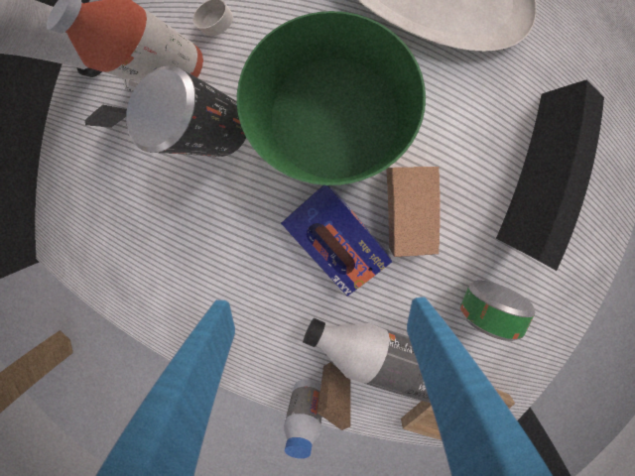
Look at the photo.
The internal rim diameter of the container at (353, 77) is 0.131 metres.
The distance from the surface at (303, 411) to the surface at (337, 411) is 0.049 metres.
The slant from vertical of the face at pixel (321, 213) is 90 deg.
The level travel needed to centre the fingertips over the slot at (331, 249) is 0.023 metres.
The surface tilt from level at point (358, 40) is 90 deg.
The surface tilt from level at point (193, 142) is 90 deg.
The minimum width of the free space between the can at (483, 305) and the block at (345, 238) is 0.091 metres.
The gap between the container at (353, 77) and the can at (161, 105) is 0.022 metres.
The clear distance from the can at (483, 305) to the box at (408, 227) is 0.056 metres.
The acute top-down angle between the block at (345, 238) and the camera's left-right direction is 48 deg.
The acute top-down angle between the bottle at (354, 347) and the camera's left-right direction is 24 deg.
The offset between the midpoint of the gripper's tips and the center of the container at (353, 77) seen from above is 0.110 metres.
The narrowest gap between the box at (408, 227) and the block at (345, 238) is 0.005 metres.
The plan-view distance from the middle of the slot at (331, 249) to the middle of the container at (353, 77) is 0.132 metres.
